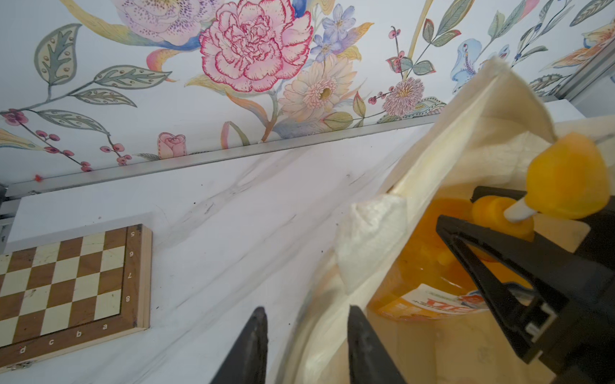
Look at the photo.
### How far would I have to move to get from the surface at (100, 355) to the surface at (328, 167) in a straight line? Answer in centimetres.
38.4 cm

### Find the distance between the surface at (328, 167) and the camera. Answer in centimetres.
43.6 cm

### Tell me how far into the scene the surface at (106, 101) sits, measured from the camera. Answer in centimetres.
32.8 cm

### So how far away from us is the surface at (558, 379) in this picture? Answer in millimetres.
109 mm

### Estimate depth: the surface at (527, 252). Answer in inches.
4.7 in

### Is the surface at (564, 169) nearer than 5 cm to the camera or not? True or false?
false

